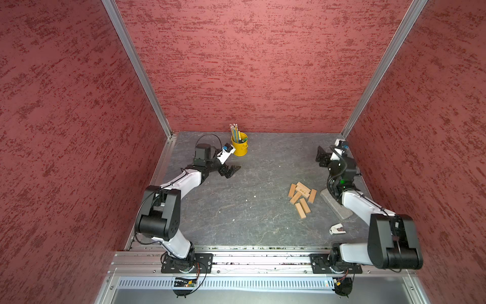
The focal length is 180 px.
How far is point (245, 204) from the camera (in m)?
0.92
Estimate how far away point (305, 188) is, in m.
0.97
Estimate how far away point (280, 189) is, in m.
0.98
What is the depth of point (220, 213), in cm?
89.3
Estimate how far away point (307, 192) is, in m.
0.95
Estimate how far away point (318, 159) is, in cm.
81.9
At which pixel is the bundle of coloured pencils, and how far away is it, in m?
(237, 136), 1.053 m
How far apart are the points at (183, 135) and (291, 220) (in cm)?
84.9
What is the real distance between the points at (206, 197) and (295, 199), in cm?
45.4
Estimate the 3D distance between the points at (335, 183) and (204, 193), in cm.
63.3
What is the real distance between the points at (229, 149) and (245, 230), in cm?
38.3
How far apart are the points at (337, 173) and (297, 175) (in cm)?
35.0
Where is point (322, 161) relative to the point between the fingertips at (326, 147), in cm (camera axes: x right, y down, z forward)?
-4.9, 6.2, -7.5
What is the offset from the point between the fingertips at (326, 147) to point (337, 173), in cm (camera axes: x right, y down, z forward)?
-3.0, 10.3, -17.2
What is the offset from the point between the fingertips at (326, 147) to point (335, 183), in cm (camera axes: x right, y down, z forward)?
-3.7, 14.1, -17.2
